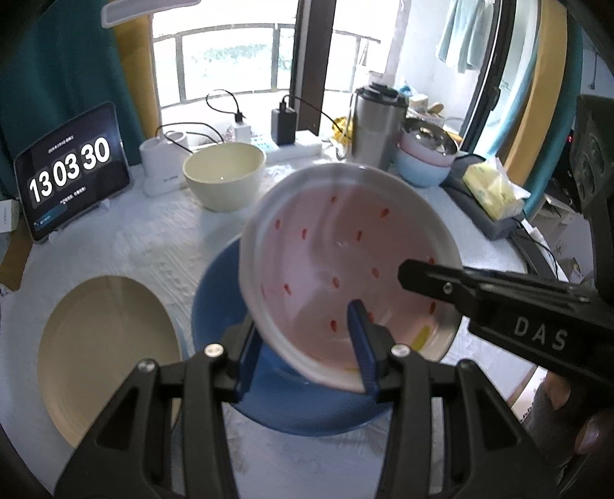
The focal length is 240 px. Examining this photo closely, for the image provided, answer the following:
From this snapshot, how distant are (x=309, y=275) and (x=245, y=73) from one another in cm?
201.5

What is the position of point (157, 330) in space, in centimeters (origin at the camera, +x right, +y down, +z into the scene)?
(-14.1, 7.9, 18.3)

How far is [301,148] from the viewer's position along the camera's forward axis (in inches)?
16.72

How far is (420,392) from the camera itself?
54 millimetres

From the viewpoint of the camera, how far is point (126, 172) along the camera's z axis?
31.2 centimetres

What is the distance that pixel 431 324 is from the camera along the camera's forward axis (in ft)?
0.363

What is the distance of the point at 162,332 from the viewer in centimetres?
18.0

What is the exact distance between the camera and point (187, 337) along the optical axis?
201mm

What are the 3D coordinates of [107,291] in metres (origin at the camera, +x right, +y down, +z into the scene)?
(-0.216, 0.048, 0.185)

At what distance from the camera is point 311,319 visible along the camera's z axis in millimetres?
139

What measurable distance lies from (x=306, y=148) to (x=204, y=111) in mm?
1569

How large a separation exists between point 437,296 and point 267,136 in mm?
441

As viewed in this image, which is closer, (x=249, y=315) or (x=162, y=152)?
(x=249, y=315)

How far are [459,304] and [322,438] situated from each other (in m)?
0.166

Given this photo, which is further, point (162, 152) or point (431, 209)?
point (162, 152)

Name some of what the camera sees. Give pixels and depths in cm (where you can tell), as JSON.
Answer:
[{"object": "cream bowl", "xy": [225, 180]}, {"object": "beige plate", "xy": [108, 353]}, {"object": "pink plate", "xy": [326, 250], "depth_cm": 15.5}]

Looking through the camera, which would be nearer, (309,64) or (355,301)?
(355,301)

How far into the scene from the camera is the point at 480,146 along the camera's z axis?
91.8 cm
